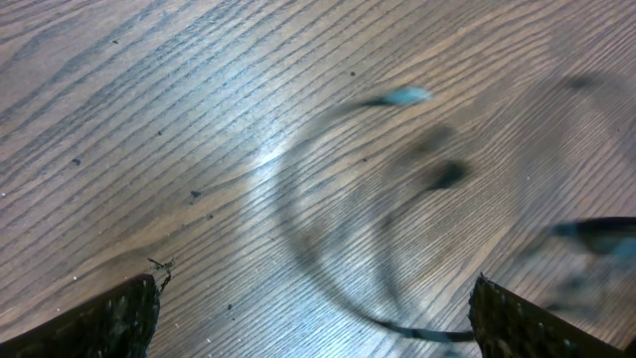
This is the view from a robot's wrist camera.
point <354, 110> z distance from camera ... 23 cm
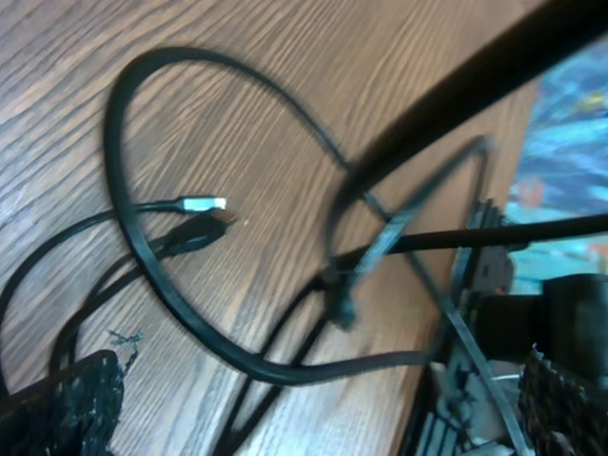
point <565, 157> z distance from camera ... 87 cm
